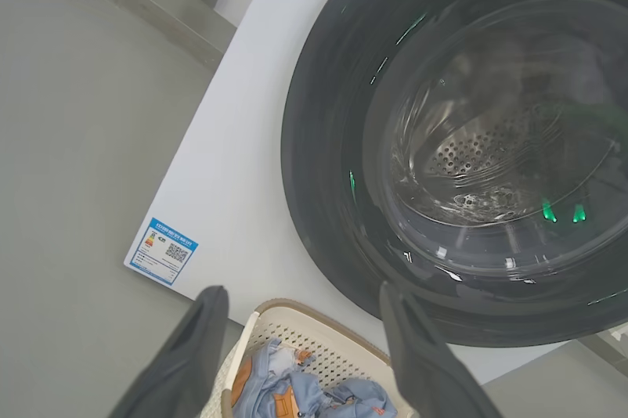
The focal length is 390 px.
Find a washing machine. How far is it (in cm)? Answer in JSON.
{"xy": [546, 142], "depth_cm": 41.4}
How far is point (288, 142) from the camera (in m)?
0.367
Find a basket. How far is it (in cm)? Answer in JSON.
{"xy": [348, 357], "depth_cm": 58.4}
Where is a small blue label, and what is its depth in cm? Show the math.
Pixel: (163, 253)
Edge pixels: (141, 240), (184, 265)
Apparent size = √((184 - 141)² + (265 - 240)²) = 50 px
Real size ≈ 6.5 cm
Depth = focal length × real size / apparent size = 390 × 6.5 / 50 = 50.7 cm
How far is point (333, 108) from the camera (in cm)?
34.5
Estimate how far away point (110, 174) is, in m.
0.650
